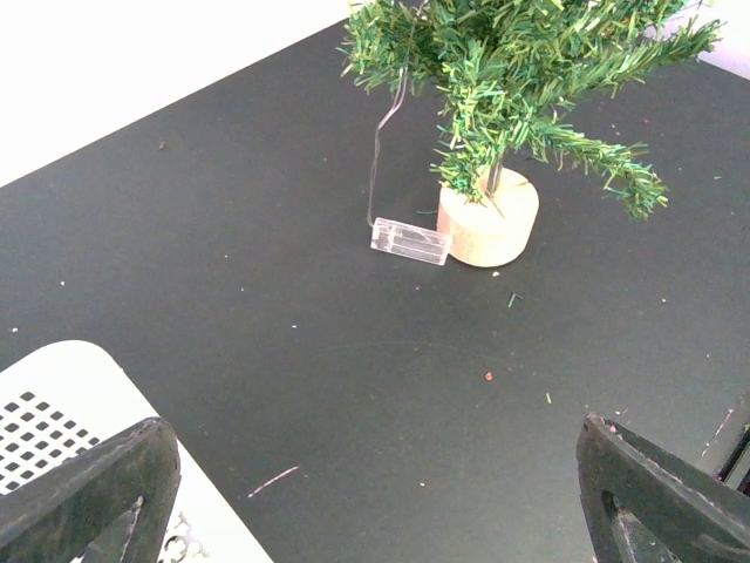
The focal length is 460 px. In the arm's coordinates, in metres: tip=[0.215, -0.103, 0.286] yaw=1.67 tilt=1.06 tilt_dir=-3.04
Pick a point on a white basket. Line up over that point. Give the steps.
White basket: at (66, 398)
Spot straight below the gripper: (383, 555)
Error right in the image ~ -0.222 m
Error up in the image ~ 0.085 m
Image right, in the arm's axes = (cos(yaw), sin(yaw)) = (cos(1.67), sin(1.67)) = (-0.099, 0.995)
Image up, in the arm's axes = (-sin(yaw), cos(yaw)) = (-0.995, -0.099)
Move = error right * image right + error up * image up = -0.222 * (-0.099, 0.995) + 0.085 * (-0.995, -0.099) = (-0.063, -0.229) m
Target = tip + move = (0.215, -0.103) + (-0.063, -0.229) = (0.152, -0.332) m
Distance to move = sqrt((-0.063)**2 + (-0.229)**2) = 0.238 m
Lined up to begin with (within 0.02 m)? 0.238 >= 0.02, so no
